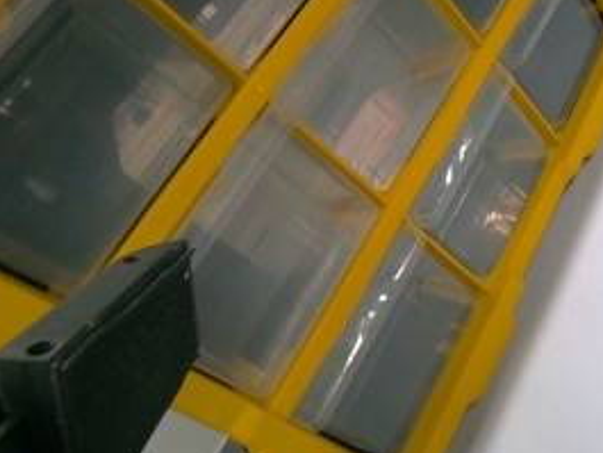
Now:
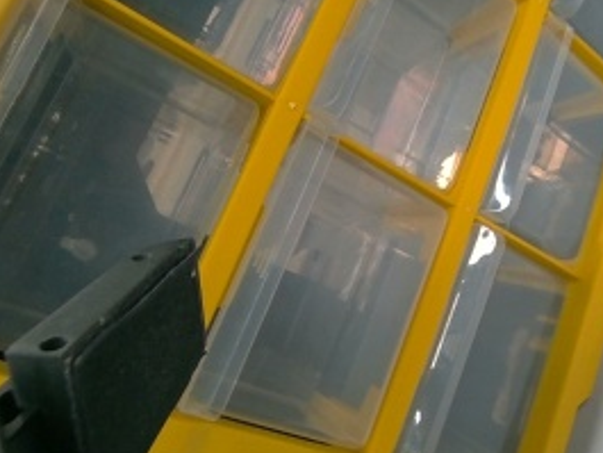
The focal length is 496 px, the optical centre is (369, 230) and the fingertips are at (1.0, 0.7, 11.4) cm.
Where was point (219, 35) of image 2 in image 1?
[217, 30]
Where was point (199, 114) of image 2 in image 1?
[177, 84]
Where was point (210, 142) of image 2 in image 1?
[182, 110]
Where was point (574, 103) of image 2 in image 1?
[512, 146]
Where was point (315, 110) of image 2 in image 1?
[279, 97]
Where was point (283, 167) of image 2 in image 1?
[240, 142]
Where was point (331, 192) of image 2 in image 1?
[280, 175]
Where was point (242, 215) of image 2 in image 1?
[193, 178]
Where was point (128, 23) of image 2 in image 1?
out of view
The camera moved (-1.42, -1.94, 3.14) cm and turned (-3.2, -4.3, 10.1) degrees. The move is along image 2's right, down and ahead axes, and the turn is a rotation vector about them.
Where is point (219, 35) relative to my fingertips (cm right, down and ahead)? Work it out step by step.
Same point in image 1: (217, 30)
Lens distortion: small
Without the rotation = (217, 30) rotated by (3.2, 4.3, -10.1) degrees = (219, 29)
Disparity in y = 29 - 35 = -6 px, too small to triangulate
Estimated depth ≈ 18.7 cm
Right of the camera = (x - centre x) · depth / focal length = (219 - 369) · 18.7 / 496 = -5.7 cm
Down from the camera = (y - centre y) · depth / focal length = (35 - 230) · 18.7 / 496 = -7.4 cm
From the fingertips = (right, down, depth) - fingertips = (-5.7, -7.4, 18.7) - (1.0, 0.7, 11.4) = (-6.7, -8.1, 7.3) cm
If I closed now, would that point be between the fingertips? no
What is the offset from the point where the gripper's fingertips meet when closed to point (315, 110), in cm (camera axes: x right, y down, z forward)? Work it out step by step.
Same point in image 1: (279, 97)
Lens distortion: small
Without the rotation = (279, 97) rotated by (3.2, 4.3, -10.1) degrees = (291, 84)
Disparity in y = 84 - 110 = -26 px
Pixels from centre = 84 - 230 = -146 px
Depth = (focal length · move down - pixels from centre · move ahead) / disparity = (496 · (-1.94) - (-146) · 3.14) / (-26) = (-962.24 - (-458.44)) / (-26) = -503.8 / (-26) = 19.4 cm
Right of the camera = (x - centre x) · depth / focal length = (315 - 369) · 19.4 / 496 = -2.1 cm
Down from the camera = (y - centre y) · depth / focal length = (110 - 230) · 19.4 / 496 = -4.7 cm
From the fingertips = (right, down, depth) - fingertips = (-2.1, -4.7, 19.4) - (1.0, 0.7, 11.4) = (-3.1, -5.4, 8.0) cm
If I closed now, would that point be between the fingertips? no
